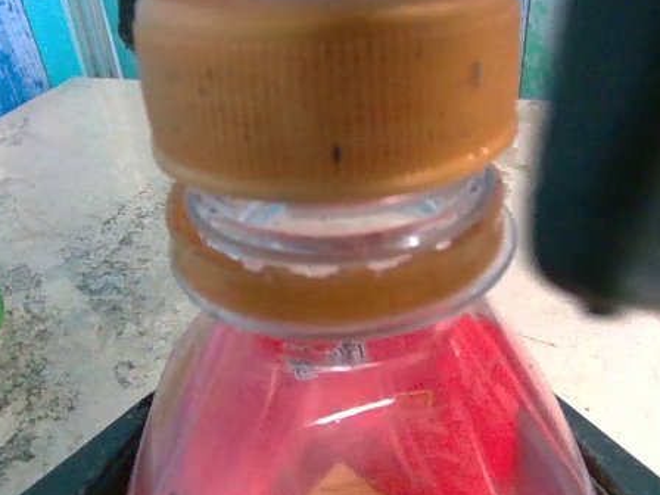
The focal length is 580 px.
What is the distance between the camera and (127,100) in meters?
0.664

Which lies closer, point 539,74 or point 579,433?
point 579,433

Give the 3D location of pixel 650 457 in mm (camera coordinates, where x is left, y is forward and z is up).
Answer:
(-143, 256, -94)

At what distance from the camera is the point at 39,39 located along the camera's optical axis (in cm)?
69.8

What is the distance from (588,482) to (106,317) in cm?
33.2

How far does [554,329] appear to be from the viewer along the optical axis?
32.4cm

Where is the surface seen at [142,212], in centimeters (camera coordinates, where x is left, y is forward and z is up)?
(14.7, 45.4, 2.8)

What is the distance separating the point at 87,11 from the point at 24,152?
0.924ft

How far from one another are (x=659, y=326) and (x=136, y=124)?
512mm

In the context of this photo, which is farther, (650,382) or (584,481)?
(650,382)

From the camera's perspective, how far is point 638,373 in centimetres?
29.5

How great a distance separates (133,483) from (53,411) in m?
0.258

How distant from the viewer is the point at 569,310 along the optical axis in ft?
1.104

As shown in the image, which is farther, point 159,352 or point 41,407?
point 159,352

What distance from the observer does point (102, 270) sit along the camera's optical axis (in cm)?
39.4

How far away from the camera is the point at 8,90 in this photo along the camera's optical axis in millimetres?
665

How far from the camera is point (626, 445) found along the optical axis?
0.262 metres

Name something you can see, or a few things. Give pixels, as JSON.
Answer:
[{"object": "orange cap", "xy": [332, 80]}, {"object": "red bottle", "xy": [357, 453]}]
